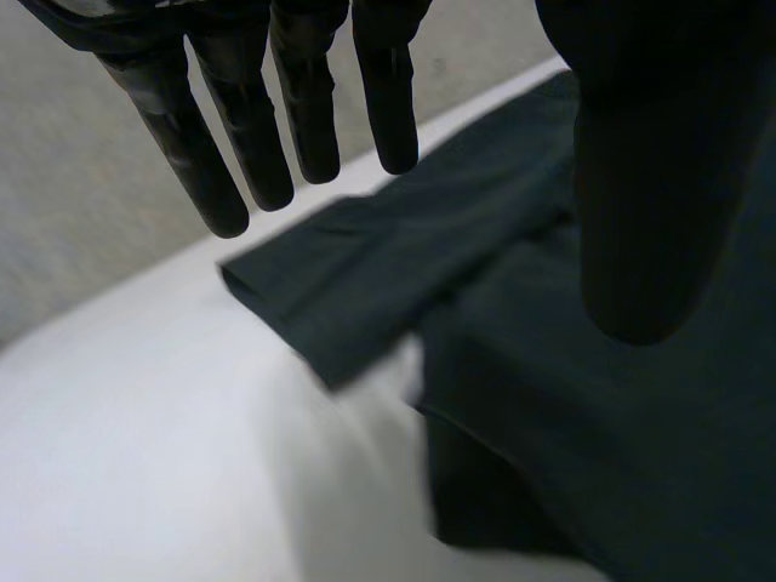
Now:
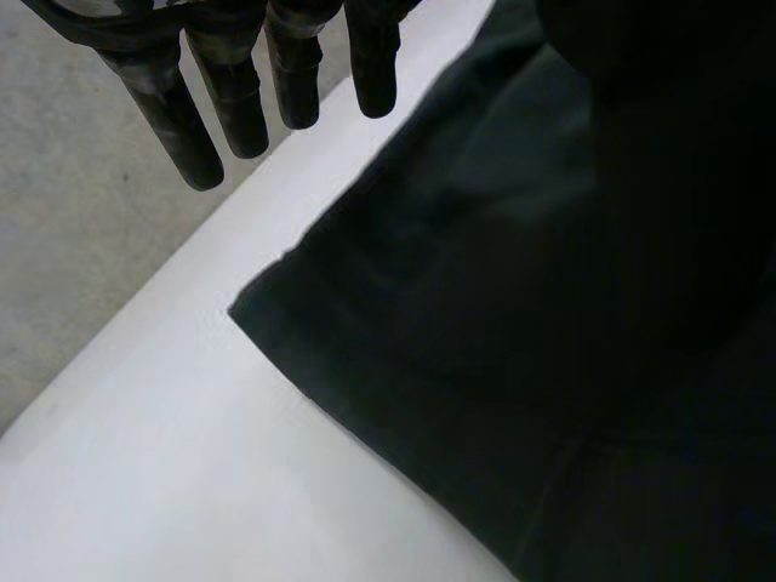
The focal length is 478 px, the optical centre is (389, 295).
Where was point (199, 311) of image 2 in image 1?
[216, 290]
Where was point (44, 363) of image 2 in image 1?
[65, 294]
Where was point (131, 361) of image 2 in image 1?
[146, 314]
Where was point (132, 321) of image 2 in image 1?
[153, 283]
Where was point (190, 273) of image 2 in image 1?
[215, 259]
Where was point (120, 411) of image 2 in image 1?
[129, 349]
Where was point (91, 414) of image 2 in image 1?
[101, 345]
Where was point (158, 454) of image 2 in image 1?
[157, 385]
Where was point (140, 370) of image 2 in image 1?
[153, 322]
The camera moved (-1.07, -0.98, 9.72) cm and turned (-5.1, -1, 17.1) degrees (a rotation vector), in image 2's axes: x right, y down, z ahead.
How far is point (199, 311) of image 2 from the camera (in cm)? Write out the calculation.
In image 1: (216, 290)
Lens distortion: small
Without the rotation = (216, 290) rotated by (5.1, 1, -17.1) degrees = (225, 298)
Disparity in x = 225 - 199 = 26 px
Pixels from centre = 225 - 389 = -164 px
Depth = (focal length × move right - pixels from centre × move ahead) / disparity = (478 × (-1.07) - (-164) × 9.72) / 26 = (-511.46 - (-1594.08)) / 26 = 1082.62 / 26 = 41.6 cm
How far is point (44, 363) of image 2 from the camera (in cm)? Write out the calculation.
In image 1: (65, 294)
Lens distortion: small
Without the rotation = (65, 294) rotated by (5.1, 1, -17.1) degrees = (86, 345)
Disparity in x = 86 - 44 = 42 px
Pixels from centre = 86 - 389 = -303 px
Depth = (focal length × move right - pixels from centre × move ahead) / disparity = (478 × (-1.07) - (-303) × 9.72) / 42 = (-511.46 - (-2945.16)) / 42 = 2433.7 / 42 = 57.9 cm
